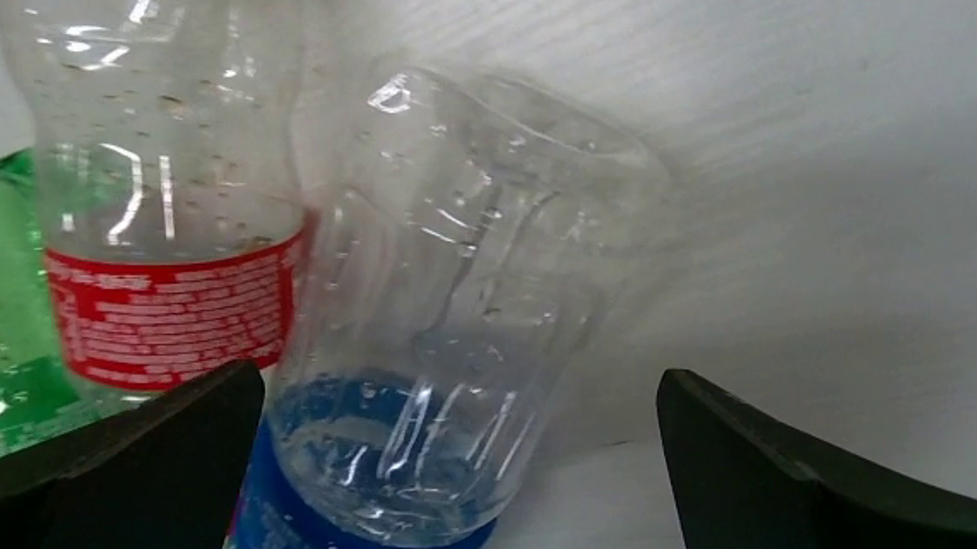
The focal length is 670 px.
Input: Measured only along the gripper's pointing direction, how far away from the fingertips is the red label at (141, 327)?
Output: About 9 millimeters.
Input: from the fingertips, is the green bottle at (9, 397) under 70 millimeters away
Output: No.
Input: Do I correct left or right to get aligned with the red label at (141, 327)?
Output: Left.
